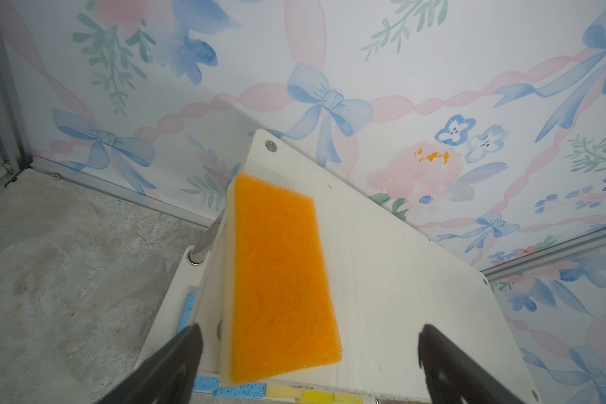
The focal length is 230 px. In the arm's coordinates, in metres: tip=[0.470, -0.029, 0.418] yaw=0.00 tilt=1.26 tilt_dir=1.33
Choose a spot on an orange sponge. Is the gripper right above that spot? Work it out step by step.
Orange sponge: at (281, 280)
Spot straight below the gripper: (268, 353)
Error right in the picture ≈ 0.005 m
Error up in the picture ≈ 0.038 m
Picture right, in the arm's axes = (cos(yaw), sin(yaw)) = (cos(0.00), sin(0.00)) = (1.000, 0.000)
Picture up, in the arm's axes = (-sin(yaw), cos(yaw)) = (0.000, 1.000)
Move = error right × picture right + error up × picture up = 0.005 × (1.000, 0.000) + 0.038 × (0.000, 1.000) = (0.005, 0.038) m
Target = tip + move = (0.470, -0.029) + (0.005, 0.038) = (0.475, 0.009) m
Length of the move = √(0.005² + 0.038²) = 0.038 m
Lined up (within 0.02 m)? 0.038 ≥ 0.02, so no
